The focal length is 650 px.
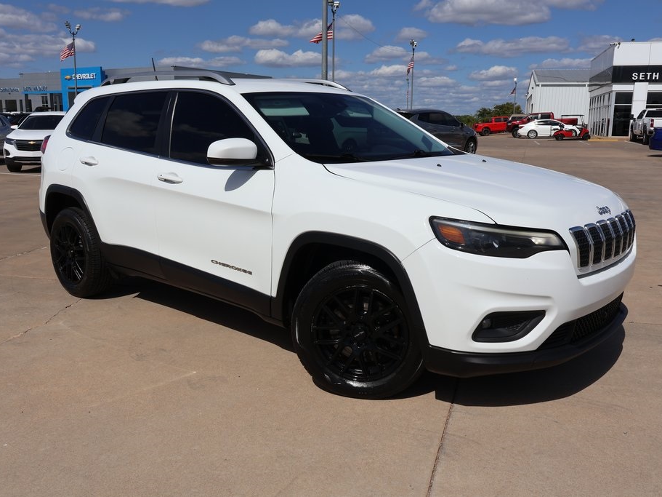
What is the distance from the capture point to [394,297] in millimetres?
3296

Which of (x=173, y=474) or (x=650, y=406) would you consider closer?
(x=173, y=474)

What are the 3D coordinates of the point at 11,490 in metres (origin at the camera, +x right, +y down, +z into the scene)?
(-1.35, 1.02, 2.75)

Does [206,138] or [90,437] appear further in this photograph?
[206,138]

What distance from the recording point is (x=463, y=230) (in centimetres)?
308

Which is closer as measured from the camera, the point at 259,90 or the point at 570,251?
the point at 570,251

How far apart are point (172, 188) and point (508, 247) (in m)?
2.30

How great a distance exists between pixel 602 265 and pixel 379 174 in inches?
50.0

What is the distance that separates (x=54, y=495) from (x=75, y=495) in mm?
87

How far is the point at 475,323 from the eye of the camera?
10.2 ft

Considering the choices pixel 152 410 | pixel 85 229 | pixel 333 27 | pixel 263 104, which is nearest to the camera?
pixel 152 410

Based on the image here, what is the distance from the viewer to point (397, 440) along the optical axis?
3.17m

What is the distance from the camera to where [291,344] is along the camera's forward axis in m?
4.44

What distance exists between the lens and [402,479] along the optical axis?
2.84m

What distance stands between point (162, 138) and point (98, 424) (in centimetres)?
205

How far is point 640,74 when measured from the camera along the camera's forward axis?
46312mm

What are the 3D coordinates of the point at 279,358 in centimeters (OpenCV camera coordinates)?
(-33, 71, 418)

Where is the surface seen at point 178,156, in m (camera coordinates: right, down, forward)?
(-1.03, -0.62, 4.39)

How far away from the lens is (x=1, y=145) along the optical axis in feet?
67.7

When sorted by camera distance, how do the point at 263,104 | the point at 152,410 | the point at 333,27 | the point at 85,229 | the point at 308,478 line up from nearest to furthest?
1. the point at 308,478
2. the point at 152,410
3. the point at 263,104
4. the point at 85,229
5. the point at 333,27

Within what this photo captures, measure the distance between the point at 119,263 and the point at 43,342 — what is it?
0.80 meters

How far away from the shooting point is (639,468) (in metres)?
2.91

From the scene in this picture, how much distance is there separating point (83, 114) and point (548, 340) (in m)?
4.07
